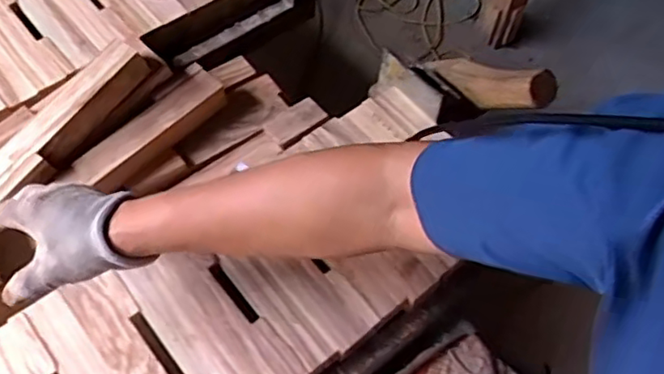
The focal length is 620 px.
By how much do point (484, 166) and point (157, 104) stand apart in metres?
0.541

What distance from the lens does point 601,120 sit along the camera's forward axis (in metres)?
0.307

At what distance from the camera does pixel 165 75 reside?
81.4 cm

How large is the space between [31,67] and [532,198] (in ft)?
2.409

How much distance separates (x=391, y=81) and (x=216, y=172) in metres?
0.266

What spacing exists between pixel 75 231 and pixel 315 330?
0.273 metres

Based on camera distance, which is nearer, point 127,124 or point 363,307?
point 363,307

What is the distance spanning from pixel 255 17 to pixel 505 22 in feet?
3.732

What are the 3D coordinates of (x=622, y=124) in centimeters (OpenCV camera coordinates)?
(14.1, -3.0, 29.9)

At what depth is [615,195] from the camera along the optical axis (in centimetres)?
30.6

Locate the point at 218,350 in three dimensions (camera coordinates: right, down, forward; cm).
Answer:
(-12.1, 17.5, 65.8)

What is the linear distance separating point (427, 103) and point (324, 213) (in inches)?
14.33

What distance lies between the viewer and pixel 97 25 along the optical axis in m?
0.881

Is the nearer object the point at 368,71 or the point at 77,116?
the point at 77,116

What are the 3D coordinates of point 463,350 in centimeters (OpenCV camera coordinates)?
(16.1, 20.0, 75.5)

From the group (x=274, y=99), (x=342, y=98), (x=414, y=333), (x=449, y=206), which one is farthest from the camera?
(x=342, y=98)

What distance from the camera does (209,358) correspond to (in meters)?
0.654

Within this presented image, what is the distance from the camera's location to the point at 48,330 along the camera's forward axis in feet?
2.160

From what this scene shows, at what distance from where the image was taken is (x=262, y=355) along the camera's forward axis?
65.7 centimetres

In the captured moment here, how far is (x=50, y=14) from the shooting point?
35.10 inches

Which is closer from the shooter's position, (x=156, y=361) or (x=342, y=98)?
(x=156, y=361)

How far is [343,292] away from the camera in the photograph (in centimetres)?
68.8

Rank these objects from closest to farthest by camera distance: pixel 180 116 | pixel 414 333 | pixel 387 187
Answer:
pixel 387 187, pixel 414 333, pixel 180 116
